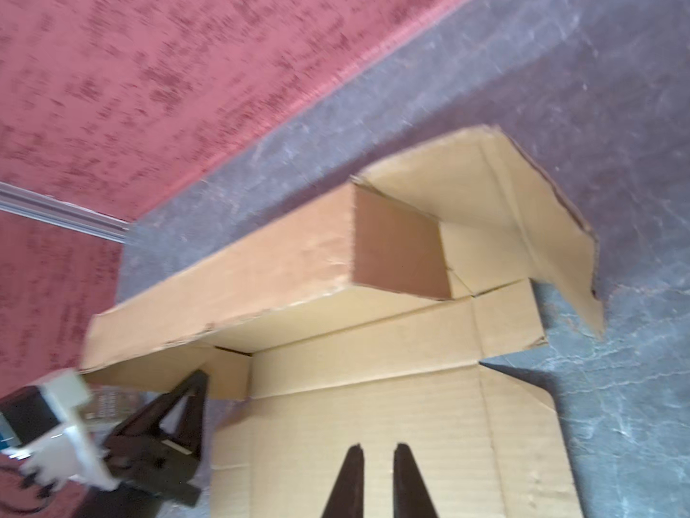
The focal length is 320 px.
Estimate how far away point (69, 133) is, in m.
0.482
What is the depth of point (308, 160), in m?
0.408
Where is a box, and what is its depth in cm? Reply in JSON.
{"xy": [342, 319], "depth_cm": 30.3}
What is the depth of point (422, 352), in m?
0.276
